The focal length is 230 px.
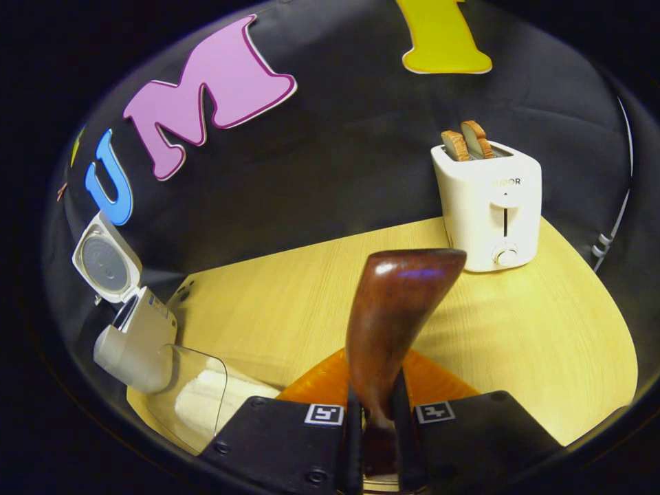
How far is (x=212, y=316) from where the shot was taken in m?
0.45

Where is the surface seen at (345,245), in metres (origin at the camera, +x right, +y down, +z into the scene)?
(0.032, -0.006, 0.461)

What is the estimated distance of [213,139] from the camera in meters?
0.31

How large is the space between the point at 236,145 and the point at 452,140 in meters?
0.33

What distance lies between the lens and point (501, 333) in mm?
166

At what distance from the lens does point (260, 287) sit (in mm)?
466

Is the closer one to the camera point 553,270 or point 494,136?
point 553,270

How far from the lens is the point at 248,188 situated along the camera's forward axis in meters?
0.40

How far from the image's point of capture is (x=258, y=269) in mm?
536

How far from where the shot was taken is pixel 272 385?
0.789ft

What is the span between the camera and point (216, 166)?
0.35 m

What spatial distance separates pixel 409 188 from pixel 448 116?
171 millimetres

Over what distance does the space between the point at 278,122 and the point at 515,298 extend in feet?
1.44

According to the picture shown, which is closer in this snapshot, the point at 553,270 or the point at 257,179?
the point at 553,270

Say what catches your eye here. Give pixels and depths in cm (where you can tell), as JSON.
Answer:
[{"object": "cooker", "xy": [130, 330]}, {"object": "toaster", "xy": [490, 203], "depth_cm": 17.7}]

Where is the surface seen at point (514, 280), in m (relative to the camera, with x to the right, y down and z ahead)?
(0.235, 0.047, 0.208)

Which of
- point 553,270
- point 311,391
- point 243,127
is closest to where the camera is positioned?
point 311,391

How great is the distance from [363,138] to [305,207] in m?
0.19
